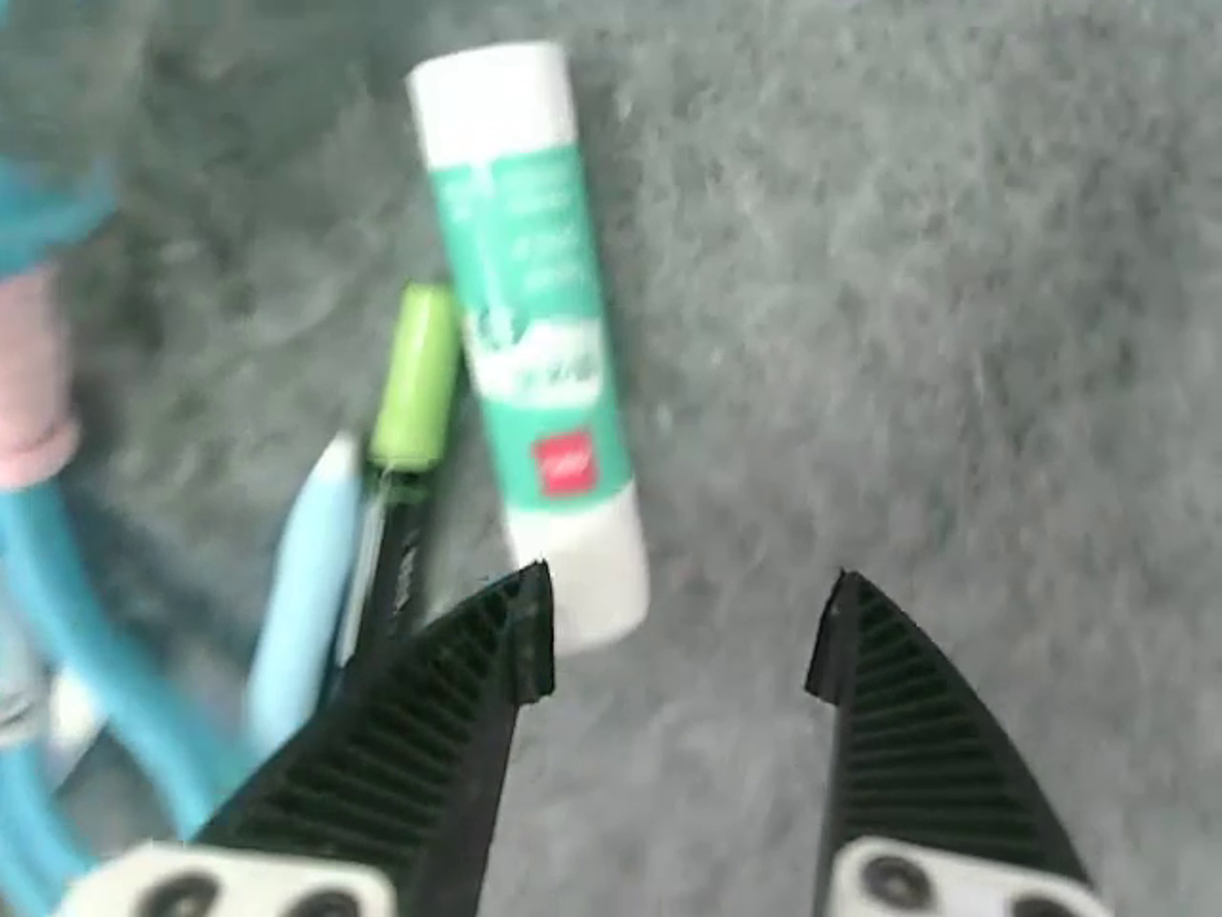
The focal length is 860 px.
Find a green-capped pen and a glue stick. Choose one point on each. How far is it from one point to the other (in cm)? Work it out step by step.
Green-capped pen: pixel (411, 383), depth ≈ 12.5 cm
Glue stick: pixel (526, 365), depth ≈ 11.7 cm
Difference across the image ≈ 1.8 cm
Depth difference = 12.5 − 11.7 = 0.8 cm
Straight-line distance = √(difference across the image² + depth difference²) = √(1.8² + 0.8²) = 2.0 cm
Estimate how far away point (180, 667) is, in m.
0.144
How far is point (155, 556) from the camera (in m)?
0.138
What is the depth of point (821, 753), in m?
0.165
